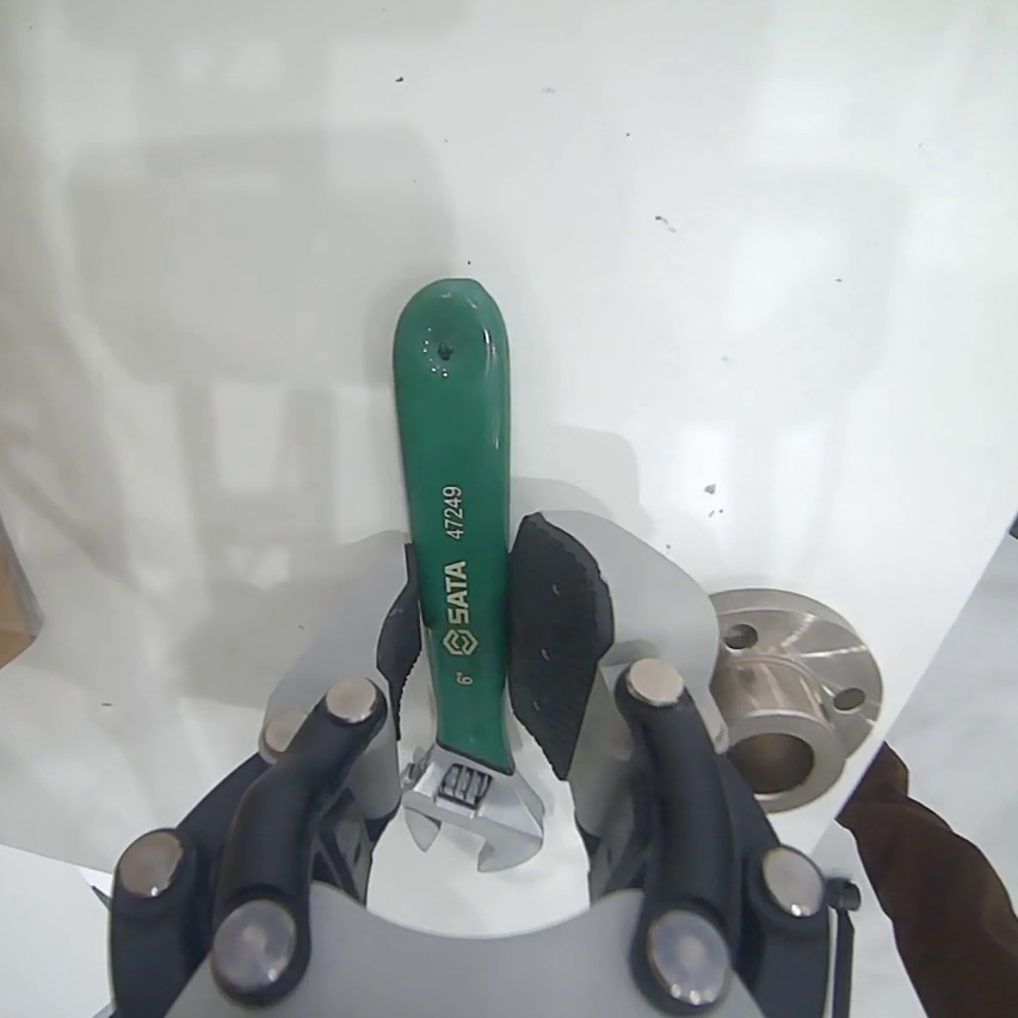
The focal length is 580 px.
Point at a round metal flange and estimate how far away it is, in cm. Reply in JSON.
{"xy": [795, 678], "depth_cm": 11.5}
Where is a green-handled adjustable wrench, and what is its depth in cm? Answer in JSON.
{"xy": [450, 332], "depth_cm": 9.7}
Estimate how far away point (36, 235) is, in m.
0.107
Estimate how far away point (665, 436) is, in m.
0.108
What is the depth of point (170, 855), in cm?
6.9
